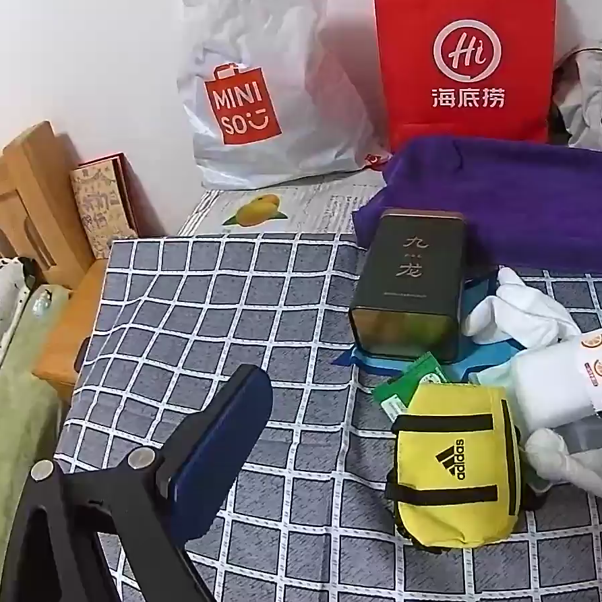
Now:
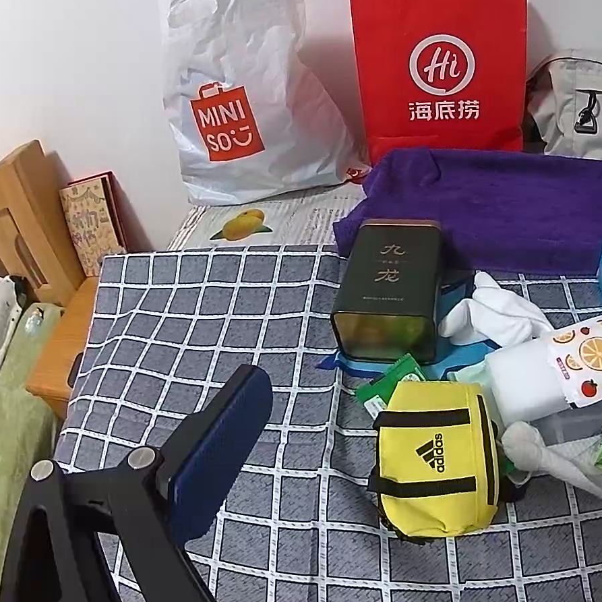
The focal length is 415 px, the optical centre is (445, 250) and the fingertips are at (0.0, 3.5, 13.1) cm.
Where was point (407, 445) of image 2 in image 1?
[427, 451]
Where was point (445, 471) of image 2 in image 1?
[466, 479]
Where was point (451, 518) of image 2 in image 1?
[470, 529]
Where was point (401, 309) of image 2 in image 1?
[423, 306]
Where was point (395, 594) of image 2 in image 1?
out of view
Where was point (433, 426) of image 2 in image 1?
[454, 431]
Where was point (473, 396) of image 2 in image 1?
[497, 401]
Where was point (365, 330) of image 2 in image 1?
[384, 326]
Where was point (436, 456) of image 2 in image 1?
[457, 463]
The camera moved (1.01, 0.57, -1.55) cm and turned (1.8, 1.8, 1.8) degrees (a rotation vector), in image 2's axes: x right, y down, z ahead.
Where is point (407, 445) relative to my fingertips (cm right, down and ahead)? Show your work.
Match in image 1: (427, 451)
Lens distortion: large, but it has little effect on this depth
With the camera's turn undone = (427, 451) rotated by (-1.8, -1.8, -1.8) degrees = (420, 468)
Disparity in y = 468 − 445 = 23 px
Pixels from centre = 468 − 250 = 218 px
Depth = (focal length × move down − pixels from centre × move ahead) ÷ disparity = (415 × 0.57 − 218 × (-1.55)) ÷ 23 = (236.55 − (-337.9)) ÷ 23 = 574.45 ÷ 23 = 25.0 cm
Right of the camera ≈ -2.5 cm
Down from the camera ≈ 12.8 cm
Offset = (right, down, depth) − fingertips = (-2.5, 12.8, 25.0) − (0.0, 3.5, 13.1) = (-2.5, 9.3, 11.9) cm
Between the fingers? no
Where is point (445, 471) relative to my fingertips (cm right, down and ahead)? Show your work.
Match in image 1: (466, 479)
Lens distortion: too large to triangulate
Depth ≈ 23.5 cm
Right of the camera ≈ 0.1 cm
Down from the camera ≈ 13.9 cm
Offset = (right, down, depth) − fingertips = (0.1, 13.9, 23.5) − (0.0, 3.5, 13.1) = (0.1, 10.4, 10.4) cm
Between the fingers? no
